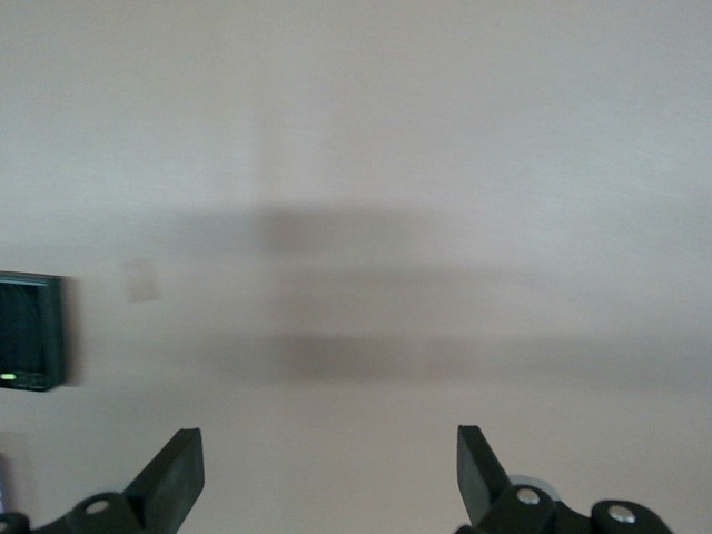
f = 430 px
the small phone up/down offset (gripper frame) - Up by 0.6 cm.
the small phone offset left or right of the jaws - Left by 22.6 cm.
end effector approach distance the small phone - 14.1 cm.
